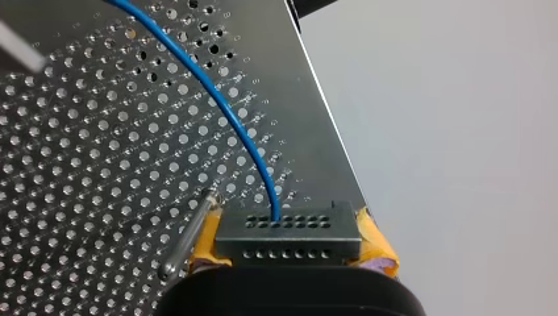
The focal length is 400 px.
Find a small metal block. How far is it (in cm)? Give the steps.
Pixel: (315, 236)
Edge pixels: (217, 235), (358, 233)
Size in the image = sqrt((358 - 217)^2 + (235 - 233)^2) = 141 px
Actual size ≈ 3.9 cm
Distance from the camera = focal length * actual size / size in the image = 400 * 3.9 / 141 = 11.1 cm
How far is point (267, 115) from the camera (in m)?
0.361
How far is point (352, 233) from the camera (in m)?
0.110
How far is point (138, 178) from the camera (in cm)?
37.3
